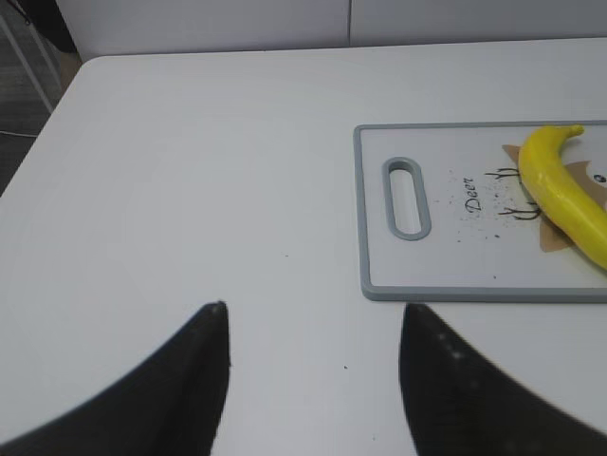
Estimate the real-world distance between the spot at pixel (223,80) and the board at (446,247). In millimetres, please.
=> 382 mm
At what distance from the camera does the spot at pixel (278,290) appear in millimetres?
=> 409 mm
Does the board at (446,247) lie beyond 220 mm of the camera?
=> yes
